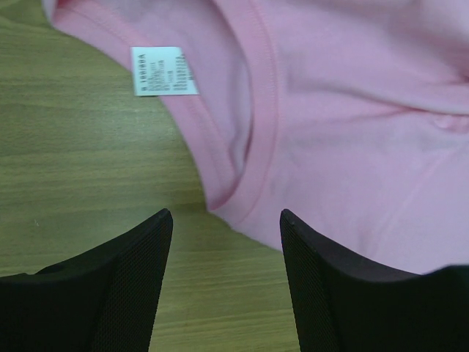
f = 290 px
(1) Suppose a half-photo thumbnail must include the white tag seen at (162, 71). Which half, left or right, should it show?
1) left 2) right
Solution: 1)
(2) Suppose two grippers wait at opposite side edges of the image. Which one, right or left, has the shorter reach to the pink cloth seen at (330, 111)?
1) right 2) left
Solution: 1)
